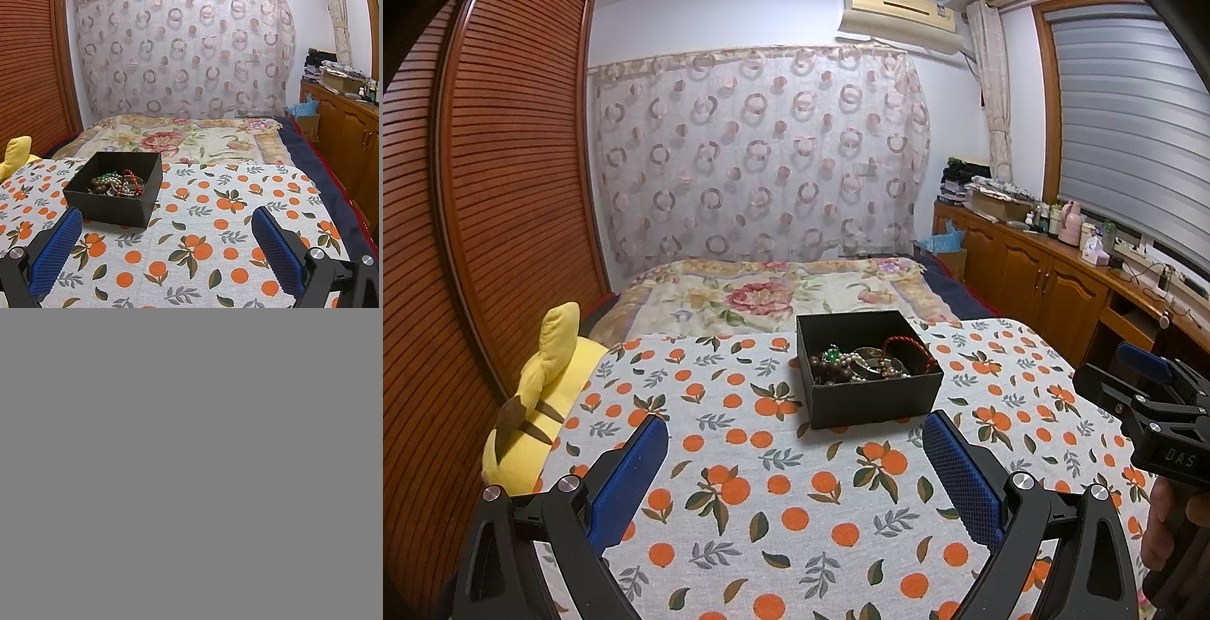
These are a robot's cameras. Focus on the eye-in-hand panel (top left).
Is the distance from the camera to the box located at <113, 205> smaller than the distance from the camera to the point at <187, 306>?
Nope.
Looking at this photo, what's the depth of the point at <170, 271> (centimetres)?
21.9 cm.
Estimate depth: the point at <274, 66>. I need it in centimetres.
187.6 cm.
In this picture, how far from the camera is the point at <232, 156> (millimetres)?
1033 mm.
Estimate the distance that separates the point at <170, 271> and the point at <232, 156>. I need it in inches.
33.7 in.
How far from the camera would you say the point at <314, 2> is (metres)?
1.506 m.
